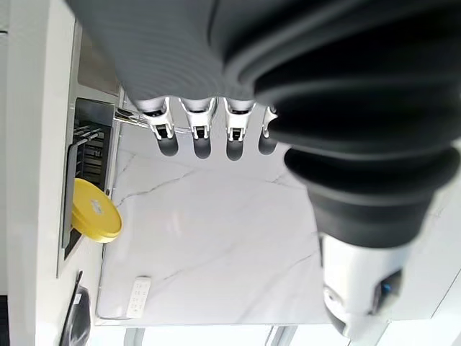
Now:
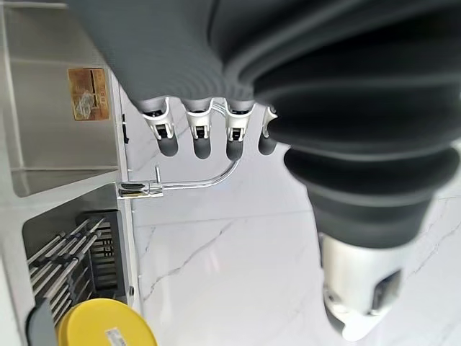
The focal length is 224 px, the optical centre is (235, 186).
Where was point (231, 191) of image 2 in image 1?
hidden
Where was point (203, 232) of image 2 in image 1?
[173, 169]
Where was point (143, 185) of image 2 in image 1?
[132, 114]
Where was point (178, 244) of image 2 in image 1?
[151, 173]
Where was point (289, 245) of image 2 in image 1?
[239, 199]
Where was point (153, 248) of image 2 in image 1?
[129, 170]
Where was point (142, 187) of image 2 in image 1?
[131, 115]
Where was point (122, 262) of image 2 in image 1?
[106, 167]
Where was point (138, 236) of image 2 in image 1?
[119, 157]
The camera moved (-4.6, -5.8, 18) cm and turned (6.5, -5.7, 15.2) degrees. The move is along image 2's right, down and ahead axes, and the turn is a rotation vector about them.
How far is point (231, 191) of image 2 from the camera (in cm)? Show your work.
Same point in image 1: hidden, so can't triangulate
Estimated depth: about 71.0 cm
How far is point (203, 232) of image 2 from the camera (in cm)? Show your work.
Same point in image 1: (173, 169)
Lens distortion: small
Corrected for the turn = (173, 169) rotated by (-6.5, 5.7, -15.2) degrees = (197, 208)
Parallax in y = 208 - 232 = -24 px
Pixels from centre = 208 - 186 = 22 px
Depth = (focal length * move down - pixels from centre * move ahead) / parallax = (224 * (-5.8) - 22 * 18) / (-24) = (-1299.2 - 396) / (-24) = -1695.2 / (-24) = 70.6 cm
